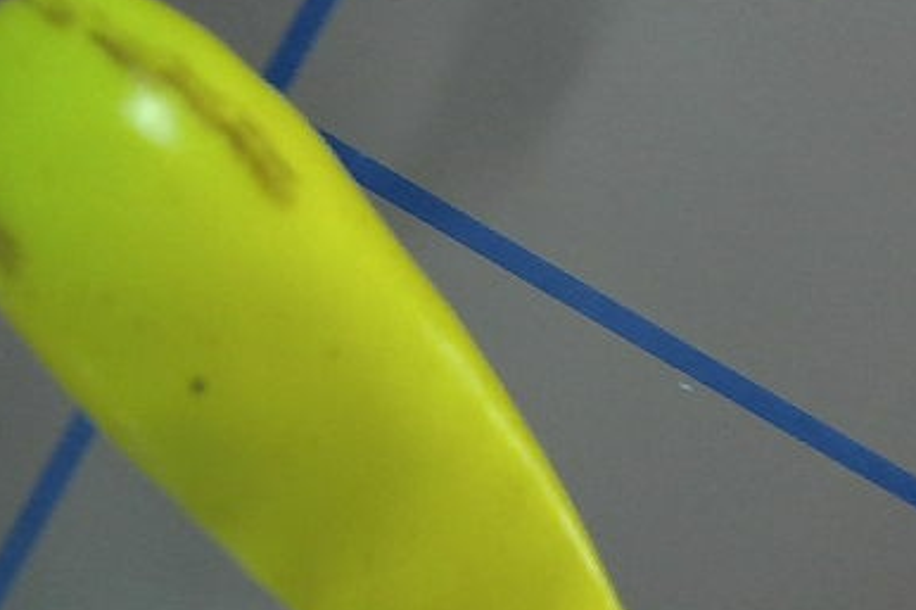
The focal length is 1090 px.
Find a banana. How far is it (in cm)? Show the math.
Pixel: (314, 407)
Edge pixels: (148, 473), (411, 258)
Apparent size = sqrt((411 - 148)^2 + (473 - 258)^2) = 340 px
Physical size ≈ 3.7 cm
Depth = focal length * physical size / apparent size = 1090 * 3.7 / 340 = 11.9 cm
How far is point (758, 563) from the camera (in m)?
0.403
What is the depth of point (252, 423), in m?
0.113
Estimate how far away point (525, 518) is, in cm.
12.1
